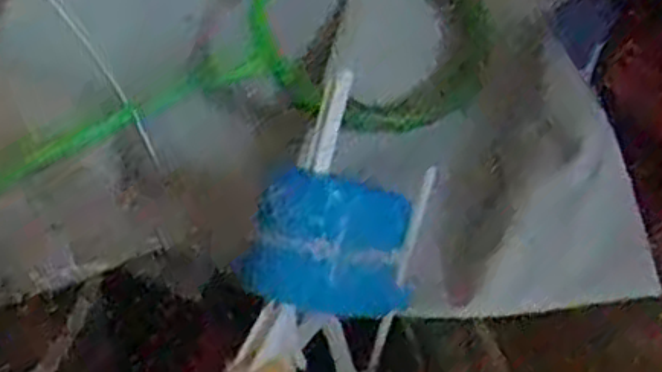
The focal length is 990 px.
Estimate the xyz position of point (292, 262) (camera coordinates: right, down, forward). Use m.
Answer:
(-0.018, 0.036, 0.472)

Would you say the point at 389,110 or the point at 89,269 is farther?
the point at 389,110

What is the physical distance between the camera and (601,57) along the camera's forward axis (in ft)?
2.043

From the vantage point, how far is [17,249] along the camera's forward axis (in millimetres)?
486

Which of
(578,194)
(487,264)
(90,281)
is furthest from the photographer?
(487,264)

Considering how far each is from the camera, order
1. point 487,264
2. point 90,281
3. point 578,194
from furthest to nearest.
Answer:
point 487,264
point 578,194
point 90,281

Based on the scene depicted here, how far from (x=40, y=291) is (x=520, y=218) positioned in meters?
0.286

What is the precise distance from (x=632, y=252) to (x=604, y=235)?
20 mm

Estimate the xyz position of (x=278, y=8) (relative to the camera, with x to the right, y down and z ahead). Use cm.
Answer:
(-3.6, -12.0, 67.0)

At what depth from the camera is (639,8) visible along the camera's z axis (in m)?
0.543

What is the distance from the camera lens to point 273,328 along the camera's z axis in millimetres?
474

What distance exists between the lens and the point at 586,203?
56.0 centimetres

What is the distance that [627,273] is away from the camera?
0.541 meters

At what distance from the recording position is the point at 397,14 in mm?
649

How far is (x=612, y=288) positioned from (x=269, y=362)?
20.0cm

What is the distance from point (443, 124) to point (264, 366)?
214 mm

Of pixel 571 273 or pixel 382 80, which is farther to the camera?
pixel 382 80

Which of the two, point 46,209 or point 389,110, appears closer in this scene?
point 46,209

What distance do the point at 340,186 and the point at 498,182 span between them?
0.165 meters

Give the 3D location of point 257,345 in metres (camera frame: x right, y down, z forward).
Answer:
(-0.035, 0.076, 0.475)

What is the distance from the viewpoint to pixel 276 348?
47.5 cm

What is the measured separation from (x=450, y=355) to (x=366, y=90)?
0.646 ft

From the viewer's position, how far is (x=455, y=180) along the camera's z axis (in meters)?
0.620
